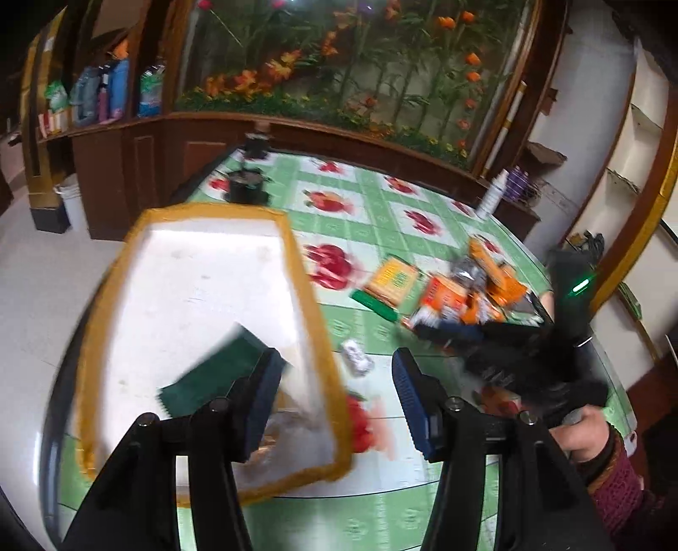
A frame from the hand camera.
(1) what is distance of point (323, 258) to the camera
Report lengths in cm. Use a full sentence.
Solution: From where the picture was taken, point (323, 258) is about 34.4 cm away.
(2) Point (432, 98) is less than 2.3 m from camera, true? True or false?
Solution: true
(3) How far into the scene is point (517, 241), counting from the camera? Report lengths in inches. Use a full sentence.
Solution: Point (517, 241) lies at roughly 23.9 in from the camera.
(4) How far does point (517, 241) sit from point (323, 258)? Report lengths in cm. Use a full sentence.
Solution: The vector from point (323, 258) to point (517, 241) has a length of 59.8 cm.
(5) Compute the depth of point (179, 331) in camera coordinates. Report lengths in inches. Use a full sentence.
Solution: Relative to the camera, point (179, 331) sits at a depth of 8.0 in.
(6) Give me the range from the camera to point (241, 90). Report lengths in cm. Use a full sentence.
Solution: The range from the camera to point (241, 90) is 95.2 cm.
